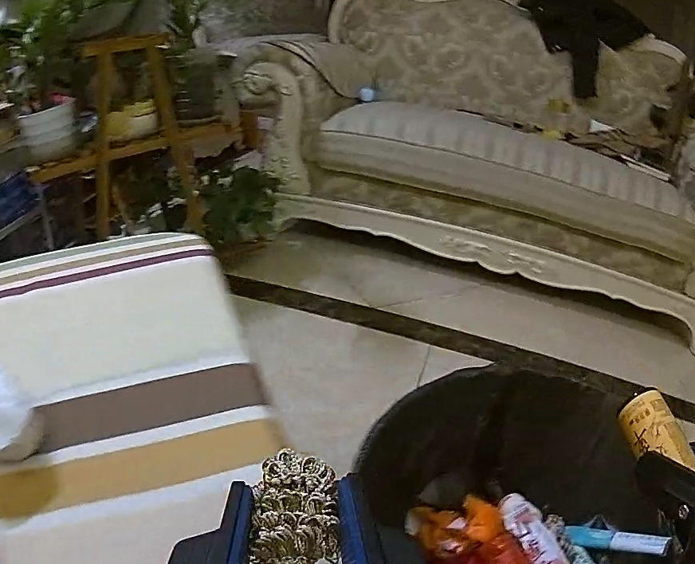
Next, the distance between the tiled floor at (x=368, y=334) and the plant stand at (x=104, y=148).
836 millimeters

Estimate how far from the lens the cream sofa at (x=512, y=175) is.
1366 millimeters

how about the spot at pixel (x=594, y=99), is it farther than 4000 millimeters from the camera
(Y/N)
N

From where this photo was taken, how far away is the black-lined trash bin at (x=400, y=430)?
318 millimeters

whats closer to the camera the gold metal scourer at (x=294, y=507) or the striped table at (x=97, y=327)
The gold metal scourer

